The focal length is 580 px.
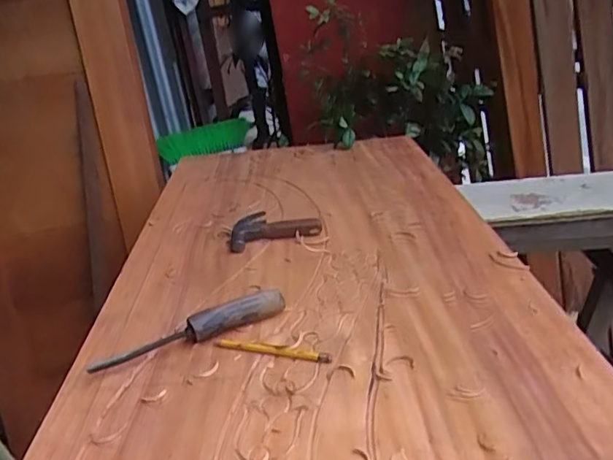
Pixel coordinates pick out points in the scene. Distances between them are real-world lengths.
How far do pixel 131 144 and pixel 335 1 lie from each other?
0.64 m

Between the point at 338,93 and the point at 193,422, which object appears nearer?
the point at 193,422

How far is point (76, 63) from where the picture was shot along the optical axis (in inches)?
57.83

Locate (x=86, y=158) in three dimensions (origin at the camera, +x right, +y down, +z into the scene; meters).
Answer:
(-0.583, -0.191, 1.526)

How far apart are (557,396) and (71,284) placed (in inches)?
52.34

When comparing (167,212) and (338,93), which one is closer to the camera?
(167,212)

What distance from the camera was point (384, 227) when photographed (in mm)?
963

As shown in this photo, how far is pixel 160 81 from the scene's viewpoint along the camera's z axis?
69.94 inches

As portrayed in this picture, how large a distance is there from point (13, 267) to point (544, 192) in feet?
4.34

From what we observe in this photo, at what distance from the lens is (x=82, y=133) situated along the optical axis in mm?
1513

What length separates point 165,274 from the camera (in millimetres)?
865

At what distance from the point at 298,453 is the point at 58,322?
3.970 feet

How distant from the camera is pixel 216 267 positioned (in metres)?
0.88

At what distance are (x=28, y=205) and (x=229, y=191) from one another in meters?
0.67

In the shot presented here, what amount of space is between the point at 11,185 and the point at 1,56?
0.33 metres

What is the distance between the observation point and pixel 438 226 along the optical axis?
0.96 m

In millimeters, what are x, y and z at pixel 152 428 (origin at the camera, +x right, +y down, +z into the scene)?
(-151, 195, 566)

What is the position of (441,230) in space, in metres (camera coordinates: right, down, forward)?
(0.221, 0.001, 0.939)

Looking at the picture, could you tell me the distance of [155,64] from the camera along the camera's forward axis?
173.0cm

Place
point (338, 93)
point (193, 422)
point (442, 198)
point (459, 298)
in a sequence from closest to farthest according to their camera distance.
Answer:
1. point (193, 422)
2. point (459, 298)
3. point (442, 198)
4. point (338, 93)

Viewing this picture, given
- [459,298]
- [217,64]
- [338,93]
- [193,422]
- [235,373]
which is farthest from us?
[217,64]

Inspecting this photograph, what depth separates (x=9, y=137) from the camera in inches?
58.94

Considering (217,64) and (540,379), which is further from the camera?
(217,64)
